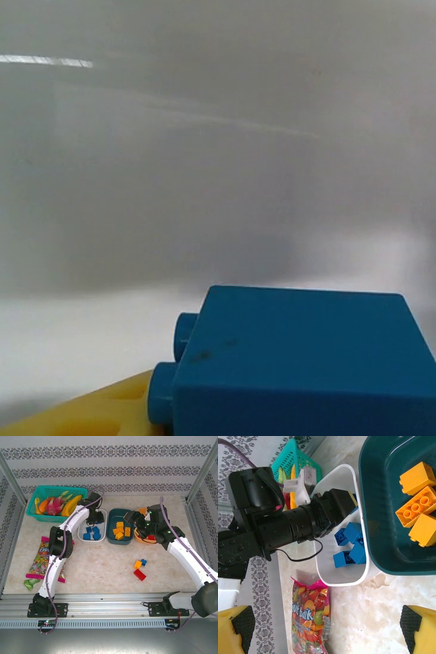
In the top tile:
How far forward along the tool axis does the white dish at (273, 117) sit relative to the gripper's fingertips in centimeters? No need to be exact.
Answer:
That'd be 5 centimetres.
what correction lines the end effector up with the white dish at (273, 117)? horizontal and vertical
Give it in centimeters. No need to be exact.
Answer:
The move is 0 centimetres left and 5 centimetres up.
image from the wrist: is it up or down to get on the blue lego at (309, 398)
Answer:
Up.
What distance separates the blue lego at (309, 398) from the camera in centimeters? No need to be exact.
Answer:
Roughly 6 centimetres.
